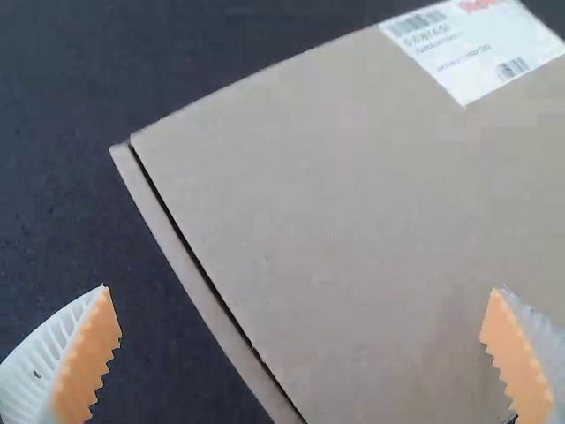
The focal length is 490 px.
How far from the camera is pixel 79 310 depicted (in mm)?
110

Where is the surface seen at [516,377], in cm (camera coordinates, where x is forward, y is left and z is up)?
(10.1, -5.1, -3.8)

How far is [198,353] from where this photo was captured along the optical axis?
7.95 inches

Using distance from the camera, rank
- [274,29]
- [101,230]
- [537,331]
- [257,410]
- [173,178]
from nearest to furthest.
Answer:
[537,331], [173,178], [257,410], [101,230], [274,29]

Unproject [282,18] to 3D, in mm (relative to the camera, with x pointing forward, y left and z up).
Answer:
(271, 13, 122)

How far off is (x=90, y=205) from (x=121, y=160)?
0.094m

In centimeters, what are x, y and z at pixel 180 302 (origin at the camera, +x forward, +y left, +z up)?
(20.9, 5.5, -3.6)

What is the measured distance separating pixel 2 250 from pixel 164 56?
0.142 m

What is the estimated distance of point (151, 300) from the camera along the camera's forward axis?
0.208m

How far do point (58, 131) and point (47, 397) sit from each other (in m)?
0.192

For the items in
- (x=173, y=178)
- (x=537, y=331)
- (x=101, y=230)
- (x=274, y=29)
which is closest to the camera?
(x=537, y=331)

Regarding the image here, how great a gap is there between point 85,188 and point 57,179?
0.018 meters

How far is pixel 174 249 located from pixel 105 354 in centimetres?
3.6

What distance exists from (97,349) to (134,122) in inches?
6.19

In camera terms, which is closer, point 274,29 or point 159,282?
point 159,282

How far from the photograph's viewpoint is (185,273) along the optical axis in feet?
0.430

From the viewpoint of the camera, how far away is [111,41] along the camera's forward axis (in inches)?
10.06

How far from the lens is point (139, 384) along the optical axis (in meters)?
0.194

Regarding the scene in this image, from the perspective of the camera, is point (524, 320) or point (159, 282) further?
point (159, 282)

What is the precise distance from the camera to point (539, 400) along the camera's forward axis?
8.7 cm

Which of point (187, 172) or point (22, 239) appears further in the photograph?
point (22, 239)

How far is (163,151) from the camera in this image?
14.0 centimetres

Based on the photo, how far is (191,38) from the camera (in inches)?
10.25
